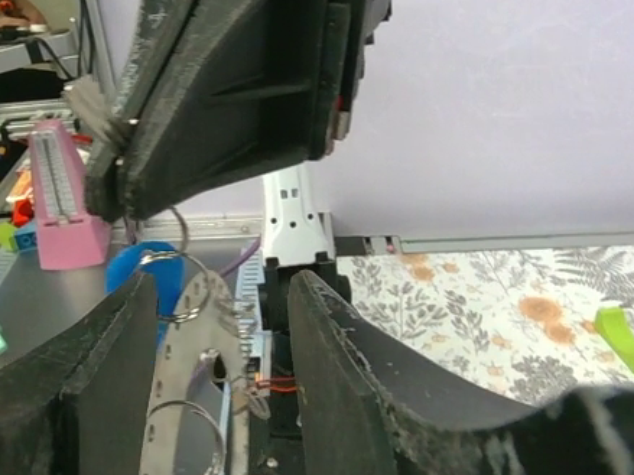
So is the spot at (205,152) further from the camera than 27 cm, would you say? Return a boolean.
False
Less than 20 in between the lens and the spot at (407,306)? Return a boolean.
False
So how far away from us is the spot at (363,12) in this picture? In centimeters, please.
Estimated at 19.6 cm.
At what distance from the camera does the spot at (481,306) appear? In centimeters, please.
I'd estimate 77.2 cm.
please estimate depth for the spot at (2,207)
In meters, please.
I'd say 1.002 m.
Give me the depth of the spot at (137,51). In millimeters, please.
I'd say 153 mm.
